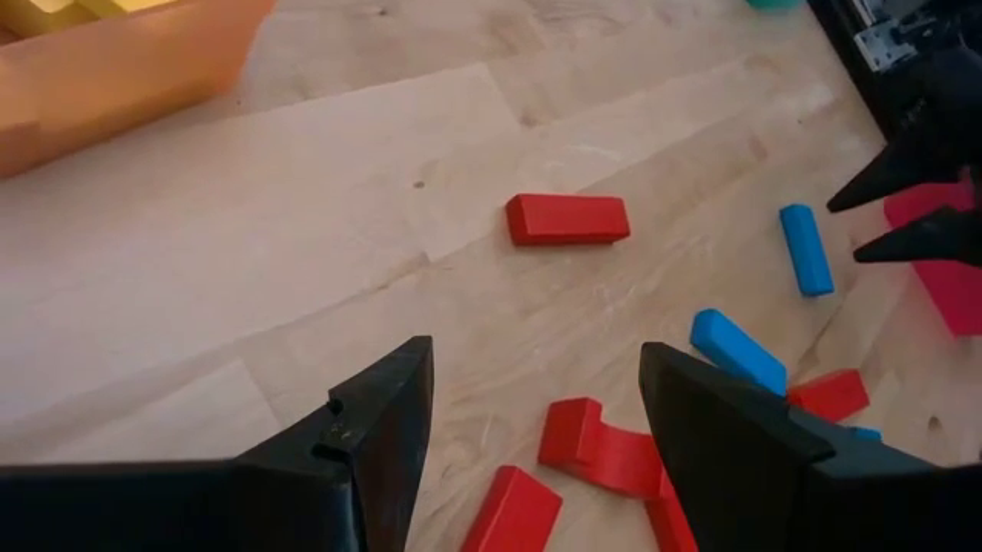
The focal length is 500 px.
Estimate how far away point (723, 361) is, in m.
0.318
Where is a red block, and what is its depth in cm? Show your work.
Location: (570, 220)
Opposite edges: (567, 195), (567, 244)
Size in pixels = 244 − 195 = 49 px
Physical size ≈ 2.8 cm
Depth = focal length × physical size ÷ size in pixels = 500 × 2.8 ÷ 49 = 28.6 cm
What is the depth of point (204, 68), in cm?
18.8
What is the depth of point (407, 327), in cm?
22.7
